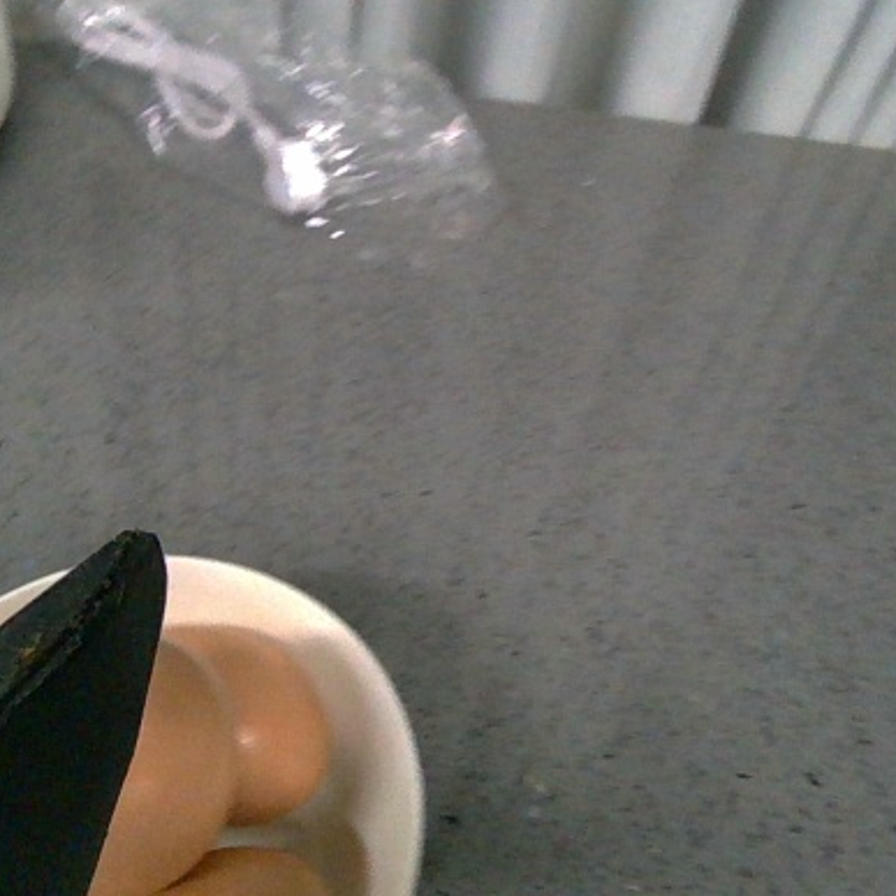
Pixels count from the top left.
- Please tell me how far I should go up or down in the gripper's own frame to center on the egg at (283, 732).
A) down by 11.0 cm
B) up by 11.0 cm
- A
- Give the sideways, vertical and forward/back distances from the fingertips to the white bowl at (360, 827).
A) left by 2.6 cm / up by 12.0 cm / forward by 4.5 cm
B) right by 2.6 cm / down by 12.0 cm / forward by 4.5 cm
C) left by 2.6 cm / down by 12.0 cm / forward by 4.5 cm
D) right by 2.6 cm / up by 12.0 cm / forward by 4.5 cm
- C
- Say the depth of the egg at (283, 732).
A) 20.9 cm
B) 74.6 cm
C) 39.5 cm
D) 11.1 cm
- A
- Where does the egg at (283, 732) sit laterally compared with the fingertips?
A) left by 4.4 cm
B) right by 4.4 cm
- A
